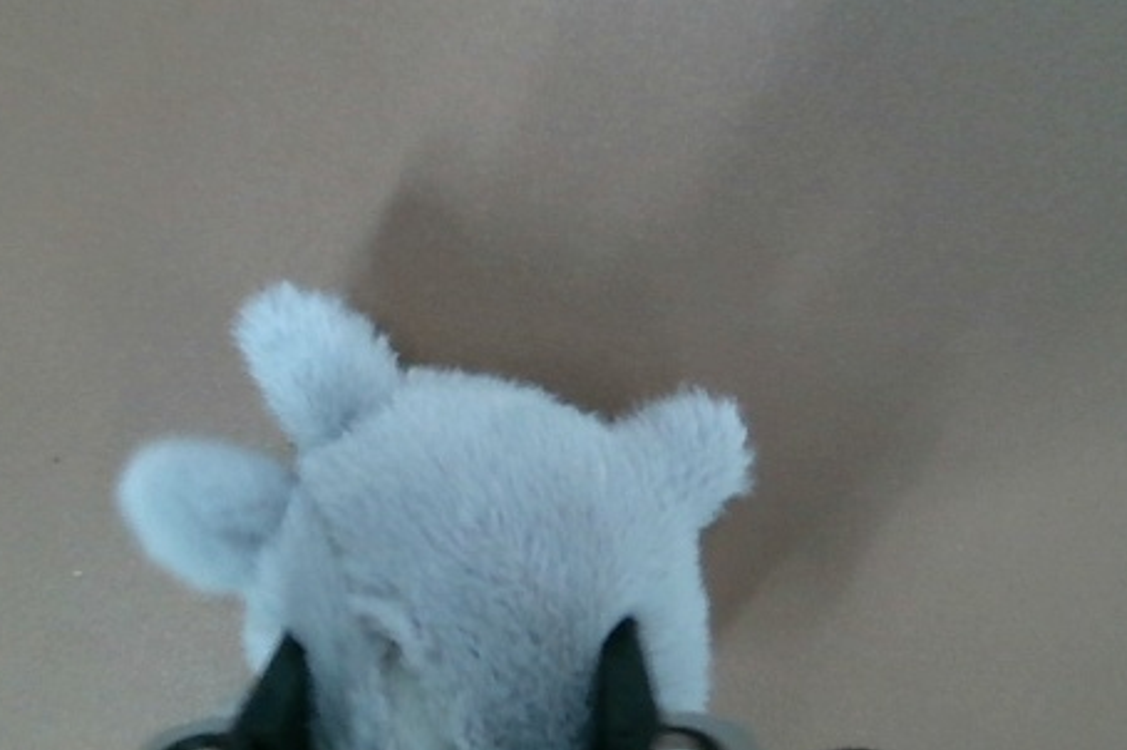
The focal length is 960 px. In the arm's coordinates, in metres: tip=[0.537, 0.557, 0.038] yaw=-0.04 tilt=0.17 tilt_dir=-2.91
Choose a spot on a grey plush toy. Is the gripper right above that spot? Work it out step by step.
Grey plush toy: pixel (460, 530)
Going straight down, the gripper lands at: (461, 666)
Error right in the picture: about 0.004 m
Error up in the picture: about 0.031 m
Picture right, in the arm's axes = (cos(yaw), sin(yaw)) = (cos(-0.04), sin(-0.04)) = (0.999, -0.040)
Picture up, in the arm's axes = (-sin(yaw), cos(yaw)) = (0.040, 0.999)
Move = error right * picture right + error up * picture up = 0.004 * (0.999, -0.040) + 0.031 * (0.040, 0.999) = (0.005, 0.031) m
New position = tip + move = (0.537, 0.557) + (0.005, 0.031) = (0.542, 0.588) m
Length of the move = sqrt(0.005^2 + 0.031^2) = 0.031 m
Lined up (within 0.02 m)? 0.031 >= 0.02, so no
